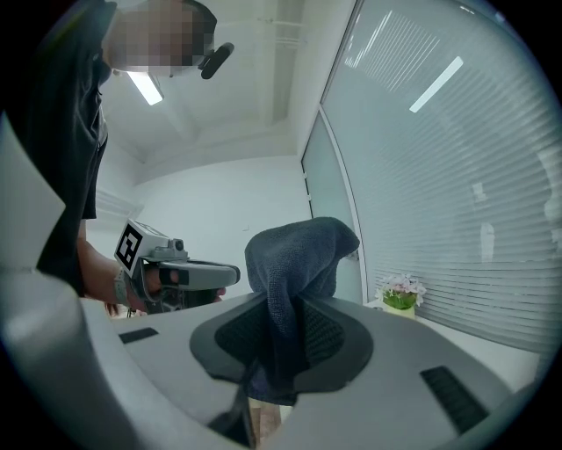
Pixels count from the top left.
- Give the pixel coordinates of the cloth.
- <298, 264>
